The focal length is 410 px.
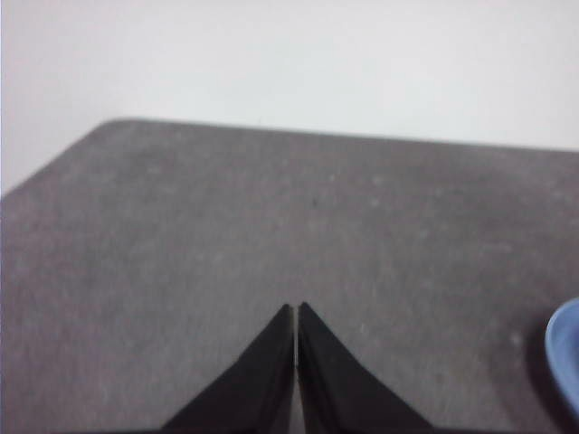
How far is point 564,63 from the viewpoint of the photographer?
692 millimetres

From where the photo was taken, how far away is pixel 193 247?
0.39 metres

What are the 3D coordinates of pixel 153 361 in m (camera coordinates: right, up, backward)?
(-0.096, -0.096, -0.276)

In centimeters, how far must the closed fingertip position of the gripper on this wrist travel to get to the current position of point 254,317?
20.4

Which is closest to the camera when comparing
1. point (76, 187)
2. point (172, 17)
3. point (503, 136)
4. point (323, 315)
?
point (323, 315)

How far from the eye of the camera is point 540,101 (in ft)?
2.37

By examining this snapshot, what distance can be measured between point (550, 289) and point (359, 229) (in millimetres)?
187

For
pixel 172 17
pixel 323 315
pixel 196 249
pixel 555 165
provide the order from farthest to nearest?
pixel 555 165 → pixel 172 17 → pixel 196 249 → pixel 323 315

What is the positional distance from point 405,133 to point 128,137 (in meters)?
0.47

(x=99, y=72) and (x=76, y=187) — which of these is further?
(x=99, y=72)

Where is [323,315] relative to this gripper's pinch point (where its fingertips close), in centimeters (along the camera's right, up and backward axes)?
(2.0, -4.8, -20.4)

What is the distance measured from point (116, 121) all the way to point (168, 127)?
90mm

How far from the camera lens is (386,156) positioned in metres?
0.65

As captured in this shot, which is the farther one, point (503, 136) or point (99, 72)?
point (503, 136)

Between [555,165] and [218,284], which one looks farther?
[555,165]

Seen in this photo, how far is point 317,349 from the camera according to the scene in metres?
0.09

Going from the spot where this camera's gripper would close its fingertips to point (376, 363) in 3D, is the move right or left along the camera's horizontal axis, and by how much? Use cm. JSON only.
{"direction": "right", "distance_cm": 5.5}

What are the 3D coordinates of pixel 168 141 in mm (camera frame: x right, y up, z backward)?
(-197, 118, -636)

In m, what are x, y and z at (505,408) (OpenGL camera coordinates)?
(0.135, -0.123, -0.266)

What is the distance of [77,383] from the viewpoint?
0.26 metres

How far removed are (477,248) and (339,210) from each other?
153 mm

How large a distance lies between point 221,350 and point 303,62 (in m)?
0.52

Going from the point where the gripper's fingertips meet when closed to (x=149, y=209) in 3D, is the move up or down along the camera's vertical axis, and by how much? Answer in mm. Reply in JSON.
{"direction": "up", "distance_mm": 38}

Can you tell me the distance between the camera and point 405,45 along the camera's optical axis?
66.7cm

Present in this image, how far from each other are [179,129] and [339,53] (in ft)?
0.96

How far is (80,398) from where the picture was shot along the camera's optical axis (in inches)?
9.77

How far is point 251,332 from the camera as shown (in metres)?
0.30
